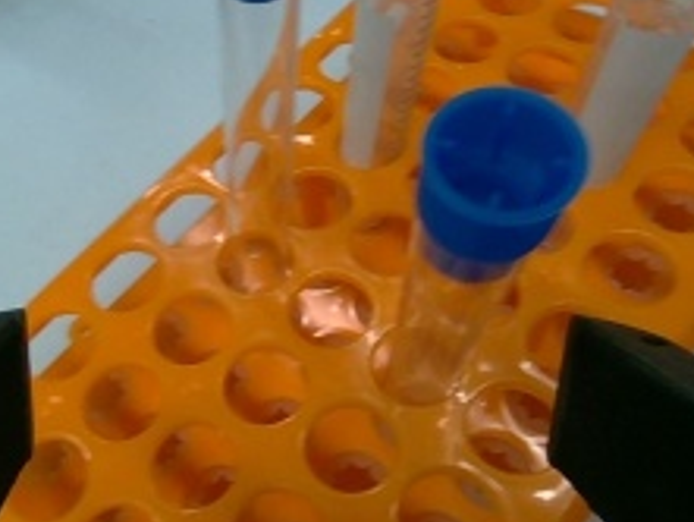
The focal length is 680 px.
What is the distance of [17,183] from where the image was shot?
24.3cm

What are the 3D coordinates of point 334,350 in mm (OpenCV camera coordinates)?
(-3, 19, 147)

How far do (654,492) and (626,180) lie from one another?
4.02 inches

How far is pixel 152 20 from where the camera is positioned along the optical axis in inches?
11.49

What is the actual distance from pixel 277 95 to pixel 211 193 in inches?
1.95

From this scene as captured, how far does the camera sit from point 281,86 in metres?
0.128

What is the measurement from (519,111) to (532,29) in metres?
0.137

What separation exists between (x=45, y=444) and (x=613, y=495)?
4.24 inches

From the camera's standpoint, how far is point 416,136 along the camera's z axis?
0.181m

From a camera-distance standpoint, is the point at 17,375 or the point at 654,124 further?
the point at 654,124

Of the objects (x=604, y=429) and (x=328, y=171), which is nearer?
(x=604, y=429)

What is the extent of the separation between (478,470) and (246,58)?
0.087 metres

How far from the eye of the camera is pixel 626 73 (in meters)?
0.143

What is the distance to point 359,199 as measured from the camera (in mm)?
169

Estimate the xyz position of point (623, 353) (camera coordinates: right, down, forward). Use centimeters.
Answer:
(3.2, 1.1, 8.6)

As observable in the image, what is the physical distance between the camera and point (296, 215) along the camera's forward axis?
17.1 cm

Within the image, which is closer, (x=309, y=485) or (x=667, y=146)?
(x=309, y=485)

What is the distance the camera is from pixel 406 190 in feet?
0.562

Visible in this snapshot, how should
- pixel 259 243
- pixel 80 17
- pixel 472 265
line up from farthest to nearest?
pixel 80 17 → pixel 259 243 → pixel 472 265

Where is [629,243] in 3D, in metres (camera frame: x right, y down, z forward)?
(0.060, -0.003, 0.162)

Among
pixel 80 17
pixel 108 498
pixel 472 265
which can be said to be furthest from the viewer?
pixel 80 17

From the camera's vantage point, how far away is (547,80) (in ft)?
0.628
